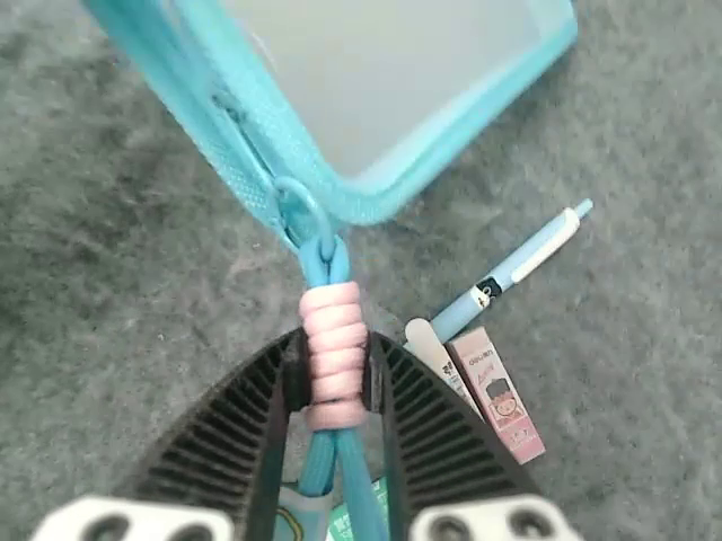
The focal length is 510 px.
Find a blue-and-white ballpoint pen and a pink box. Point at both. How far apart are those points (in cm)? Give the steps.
Blue-and-white ballpoint pen: at (560, 230), depth ≈ 23.5 cm
Pink box: at (475, 355), depth ≈ 21.3 cm
Difference across the image ≈ 6.9 cm
Depth difference = 23.5 - 21.3 = 2.2 cm
Straight-line distance = √(difference across the image² + depth difference²) = √(6.9² + 2.2²) = 7.2 cm
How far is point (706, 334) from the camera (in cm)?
25.4
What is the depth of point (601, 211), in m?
0.251
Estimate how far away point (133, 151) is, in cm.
21.0
